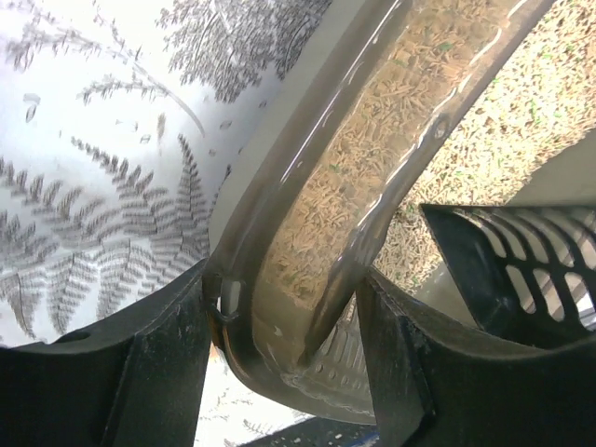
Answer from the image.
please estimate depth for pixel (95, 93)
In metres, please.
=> roughly 0.144 m
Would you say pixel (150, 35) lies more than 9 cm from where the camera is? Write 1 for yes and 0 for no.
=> 1
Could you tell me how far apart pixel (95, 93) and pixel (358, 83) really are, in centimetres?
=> roughly 10.6 cm
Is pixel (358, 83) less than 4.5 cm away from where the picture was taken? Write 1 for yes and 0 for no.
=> 0
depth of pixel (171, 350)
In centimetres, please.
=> roughly 8.9 cm
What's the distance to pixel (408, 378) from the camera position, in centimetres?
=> roughly 7.9 cm
